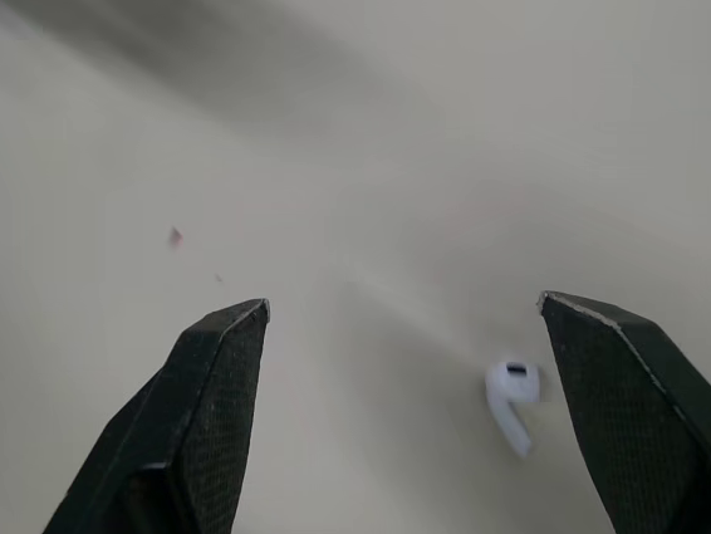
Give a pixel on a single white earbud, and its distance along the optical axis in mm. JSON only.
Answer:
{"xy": [511, 402], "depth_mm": 148}

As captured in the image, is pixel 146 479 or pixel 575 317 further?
pixel 575 317

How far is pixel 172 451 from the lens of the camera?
0.190 ft

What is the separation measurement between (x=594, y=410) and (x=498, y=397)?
0.071 meters

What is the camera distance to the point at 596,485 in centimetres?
7.8

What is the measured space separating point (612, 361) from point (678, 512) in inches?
0.85

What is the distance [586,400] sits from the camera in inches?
3.22

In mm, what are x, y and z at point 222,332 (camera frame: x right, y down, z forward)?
(-21, 10, 78)

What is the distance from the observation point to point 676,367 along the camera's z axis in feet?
0.216

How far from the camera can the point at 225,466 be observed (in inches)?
2.85

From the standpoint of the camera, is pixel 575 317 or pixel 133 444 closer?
pixel 133 444

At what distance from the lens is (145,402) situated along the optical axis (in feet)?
0.215

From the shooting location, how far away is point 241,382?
0.273 ft

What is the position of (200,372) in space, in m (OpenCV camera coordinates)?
(-0.022, 0.015, 0.068)

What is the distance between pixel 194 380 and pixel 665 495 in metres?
0.064

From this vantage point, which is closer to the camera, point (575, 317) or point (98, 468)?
point (98, 468)

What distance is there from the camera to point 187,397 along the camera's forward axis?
65 millimetres

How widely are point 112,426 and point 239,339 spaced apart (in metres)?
0.025
